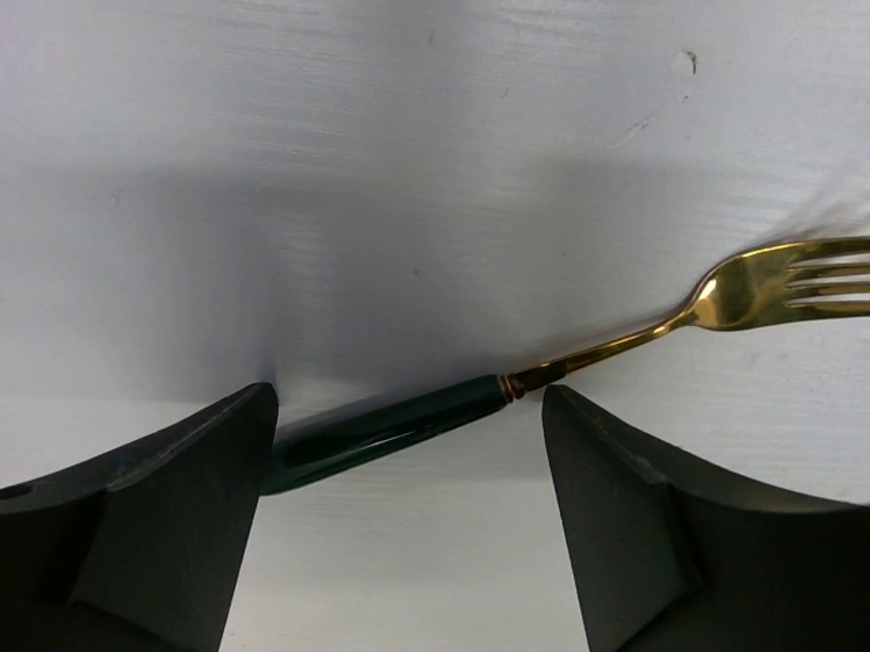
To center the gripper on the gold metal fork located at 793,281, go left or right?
Pretty sure it's right.
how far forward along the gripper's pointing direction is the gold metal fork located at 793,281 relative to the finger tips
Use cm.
About 1.2 cm, forward only.
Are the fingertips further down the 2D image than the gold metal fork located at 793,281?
Yes.
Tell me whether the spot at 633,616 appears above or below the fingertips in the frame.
The spot at 633,616 appears below the fingertips in the frame.
